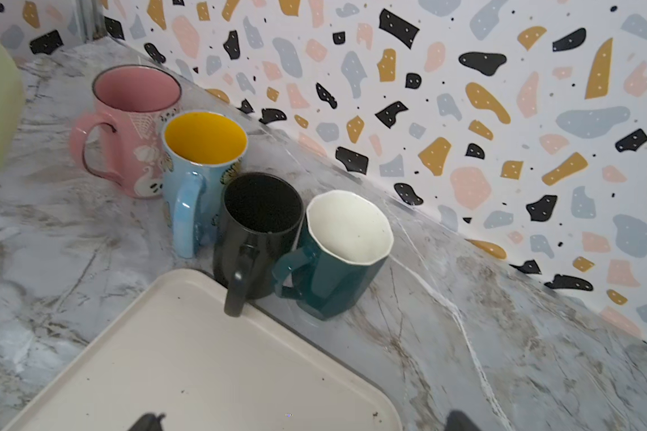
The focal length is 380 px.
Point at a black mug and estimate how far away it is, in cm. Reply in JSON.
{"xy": [260, 207], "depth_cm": 40.8}
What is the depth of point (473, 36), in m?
0.45
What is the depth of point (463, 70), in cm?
46.8
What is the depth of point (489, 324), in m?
0.46
